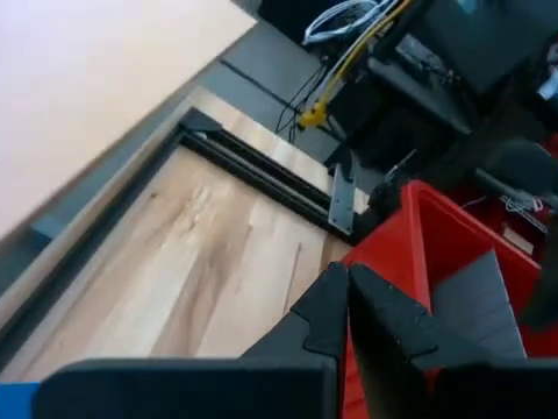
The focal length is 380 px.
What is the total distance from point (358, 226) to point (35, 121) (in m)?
0.506

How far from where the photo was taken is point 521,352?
0.435 m

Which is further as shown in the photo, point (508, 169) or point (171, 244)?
point (171, 244)

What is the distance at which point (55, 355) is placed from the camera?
363 millimetres

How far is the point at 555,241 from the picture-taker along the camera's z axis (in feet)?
0.821

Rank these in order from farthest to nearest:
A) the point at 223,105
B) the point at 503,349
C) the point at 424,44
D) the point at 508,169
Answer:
the point at 424,44, the point at 223,105, the point at 503,349, the point at 508,169

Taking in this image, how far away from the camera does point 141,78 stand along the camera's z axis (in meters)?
0.598

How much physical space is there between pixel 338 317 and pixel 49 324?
39.3 centimetres

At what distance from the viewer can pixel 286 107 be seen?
7.751 feet

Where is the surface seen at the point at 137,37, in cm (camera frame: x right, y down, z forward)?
(-23.6, -28.9, 65.6)

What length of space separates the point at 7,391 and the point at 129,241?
19.4cm

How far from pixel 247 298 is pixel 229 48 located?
57.0 centimetres

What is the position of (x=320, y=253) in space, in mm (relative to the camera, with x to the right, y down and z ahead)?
(71, 74, 637)

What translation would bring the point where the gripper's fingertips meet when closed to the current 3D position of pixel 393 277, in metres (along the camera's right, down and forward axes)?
(0.114, 0.059, 0.321)

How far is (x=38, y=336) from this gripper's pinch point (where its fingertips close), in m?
0.367

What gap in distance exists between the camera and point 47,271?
1.296 feet

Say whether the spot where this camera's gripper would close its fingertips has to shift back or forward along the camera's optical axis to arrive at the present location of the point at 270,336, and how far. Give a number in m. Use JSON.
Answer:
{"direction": "back", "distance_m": 0.043}

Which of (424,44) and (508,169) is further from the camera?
(424,44)

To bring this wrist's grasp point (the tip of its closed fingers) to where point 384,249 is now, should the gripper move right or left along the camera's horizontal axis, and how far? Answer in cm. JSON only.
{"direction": "right", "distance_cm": 12.0}

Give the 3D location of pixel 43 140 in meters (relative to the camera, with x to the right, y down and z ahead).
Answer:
(-0.262, -0.077, 0.444)

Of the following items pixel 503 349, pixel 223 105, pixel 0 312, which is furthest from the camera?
pixel 223 105

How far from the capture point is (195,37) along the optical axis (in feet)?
2.492

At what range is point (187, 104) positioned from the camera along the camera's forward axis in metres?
0.660

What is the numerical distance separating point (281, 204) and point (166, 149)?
0.677 feet

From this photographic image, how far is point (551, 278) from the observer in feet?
0.799

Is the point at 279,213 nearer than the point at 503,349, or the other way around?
the point at 503,349

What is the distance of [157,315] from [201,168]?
10.14 inches
